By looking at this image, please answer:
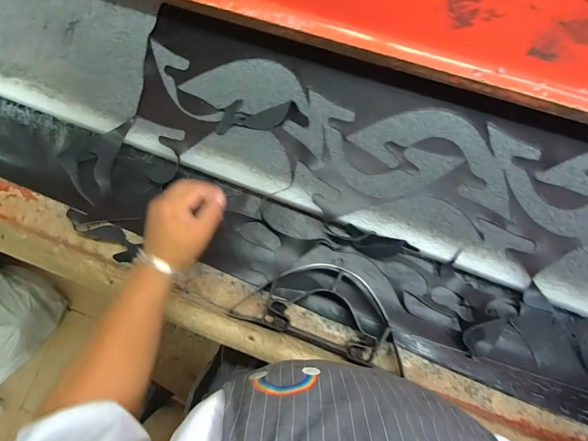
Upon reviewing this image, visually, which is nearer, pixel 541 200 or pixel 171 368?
pixel 541 200

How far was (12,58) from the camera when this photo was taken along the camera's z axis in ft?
1.851

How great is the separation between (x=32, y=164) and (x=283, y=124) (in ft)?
1.478

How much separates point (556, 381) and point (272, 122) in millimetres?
565

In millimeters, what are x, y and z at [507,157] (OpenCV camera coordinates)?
(327, -97, 498)

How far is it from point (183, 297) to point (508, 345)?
0.488 meters

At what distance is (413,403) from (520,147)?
0.427 meters

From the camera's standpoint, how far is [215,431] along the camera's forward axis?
232 mm

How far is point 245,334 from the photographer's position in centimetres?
45.0

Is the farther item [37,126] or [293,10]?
[37,126]

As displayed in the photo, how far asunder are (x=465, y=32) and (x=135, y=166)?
1.755ft

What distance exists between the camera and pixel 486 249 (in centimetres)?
47.5

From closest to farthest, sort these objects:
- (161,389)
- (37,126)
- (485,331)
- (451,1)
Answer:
(451,1), (485,331), (37,126), (161,389)

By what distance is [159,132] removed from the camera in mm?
518

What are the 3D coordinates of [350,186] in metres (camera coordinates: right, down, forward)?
(0.087, -0.052, 0.497)

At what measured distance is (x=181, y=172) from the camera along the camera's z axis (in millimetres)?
535

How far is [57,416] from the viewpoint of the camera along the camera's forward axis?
27.6 centimetres

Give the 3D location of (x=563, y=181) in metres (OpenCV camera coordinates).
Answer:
(0.403, -0.058, 0.485)

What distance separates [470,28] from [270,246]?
15.66 inches

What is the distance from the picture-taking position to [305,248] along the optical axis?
0.510 m

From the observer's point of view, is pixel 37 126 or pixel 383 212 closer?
pixel 383 212

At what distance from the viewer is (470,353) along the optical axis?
0.455 m

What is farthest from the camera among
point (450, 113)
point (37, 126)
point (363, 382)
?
point (37, 126)
